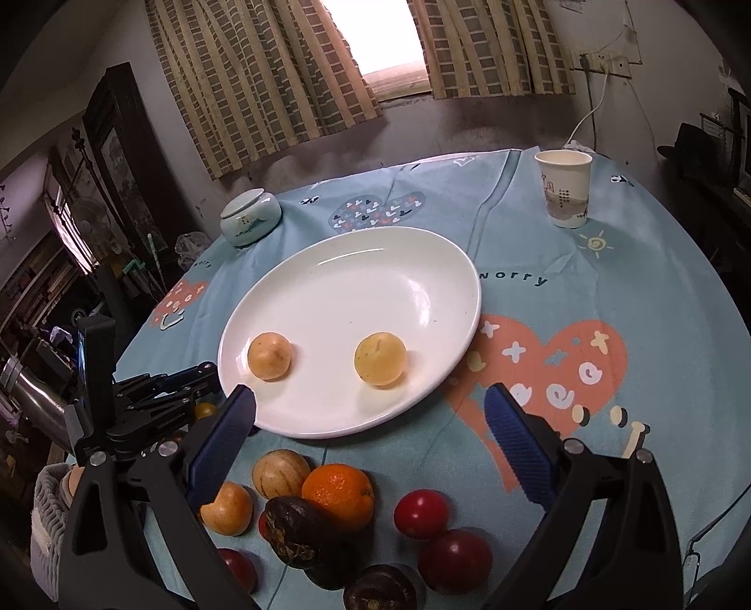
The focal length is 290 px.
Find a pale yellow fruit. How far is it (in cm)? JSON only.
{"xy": [381, 352], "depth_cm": 19.7}
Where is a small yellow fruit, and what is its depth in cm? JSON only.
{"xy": [280, 473], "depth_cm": 15.6}
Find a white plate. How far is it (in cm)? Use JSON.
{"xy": [405, 282], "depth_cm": 29.5}
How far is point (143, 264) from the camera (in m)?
1.396
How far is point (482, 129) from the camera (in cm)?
82.9
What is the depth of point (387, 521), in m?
0.143
